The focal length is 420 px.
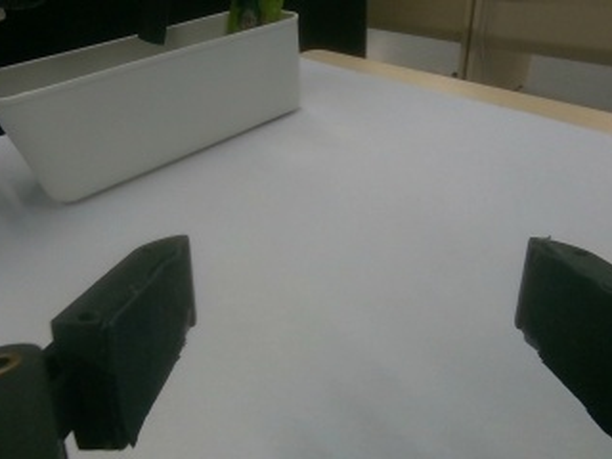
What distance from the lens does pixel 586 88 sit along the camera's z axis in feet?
6.57

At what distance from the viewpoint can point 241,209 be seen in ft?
1.06

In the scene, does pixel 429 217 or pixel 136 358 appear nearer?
pixel 136 358

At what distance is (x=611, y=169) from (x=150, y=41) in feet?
1.39

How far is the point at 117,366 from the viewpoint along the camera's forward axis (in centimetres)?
6.4

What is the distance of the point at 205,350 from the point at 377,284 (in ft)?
0.34

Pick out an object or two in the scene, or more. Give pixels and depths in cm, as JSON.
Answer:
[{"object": "white bin", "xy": [150, 106], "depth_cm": 34.8}]

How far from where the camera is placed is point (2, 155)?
45.0cm

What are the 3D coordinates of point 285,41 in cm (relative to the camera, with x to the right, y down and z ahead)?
(-1.9, -18.1, 39.9)

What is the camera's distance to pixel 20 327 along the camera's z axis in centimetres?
25.1

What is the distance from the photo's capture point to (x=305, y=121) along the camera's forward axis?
0.44 meters

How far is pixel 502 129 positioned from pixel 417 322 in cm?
24.6

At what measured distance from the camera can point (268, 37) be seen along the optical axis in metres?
0.39

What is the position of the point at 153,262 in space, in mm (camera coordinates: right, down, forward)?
(-29, 6, 81)

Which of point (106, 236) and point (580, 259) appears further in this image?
point (106, 236)

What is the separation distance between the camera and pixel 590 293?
0.246 ft

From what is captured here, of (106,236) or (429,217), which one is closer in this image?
(429,217)

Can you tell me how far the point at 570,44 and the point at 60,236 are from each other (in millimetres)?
1707
